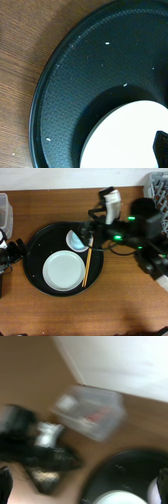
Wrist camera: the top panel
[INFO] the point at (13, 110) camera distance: 19.8 centimeters
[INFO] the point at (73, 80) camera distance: 22.1 centimeters
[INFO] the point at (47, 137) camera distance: 22.0 centimeters
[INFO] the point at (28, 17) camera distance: 18.9 centimeters
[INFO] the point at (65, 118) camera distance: 22.5 centimeters
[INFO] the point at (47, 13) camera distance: 19.6 centimeters
